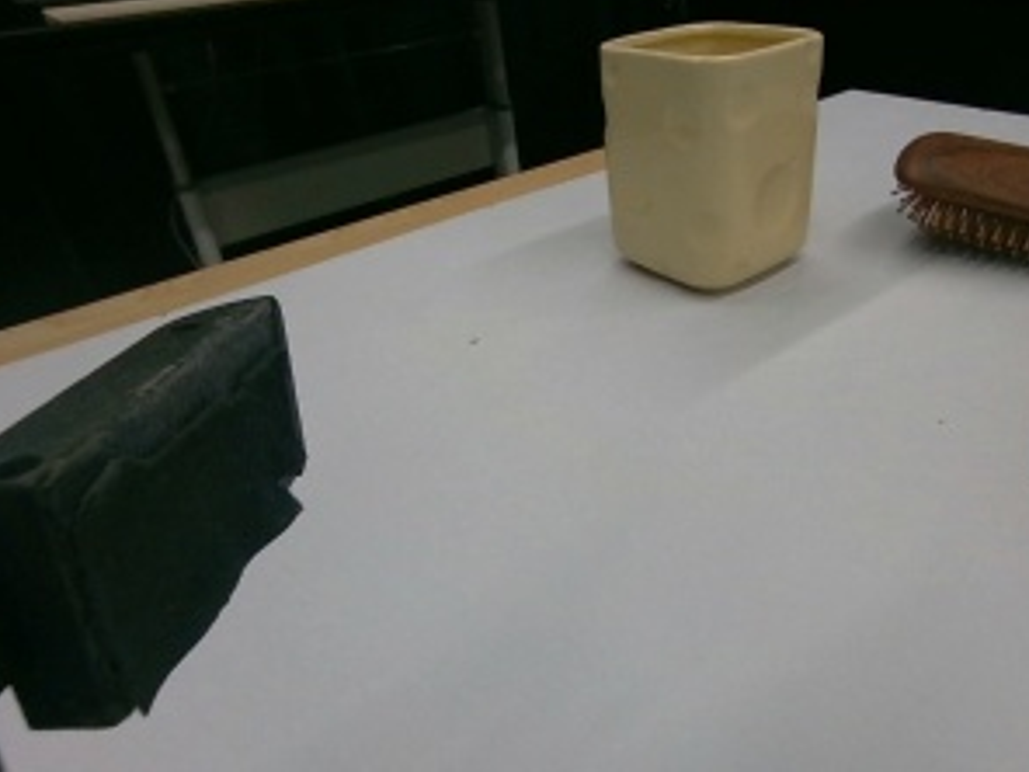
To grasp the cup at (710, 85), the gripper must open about 10 cm.
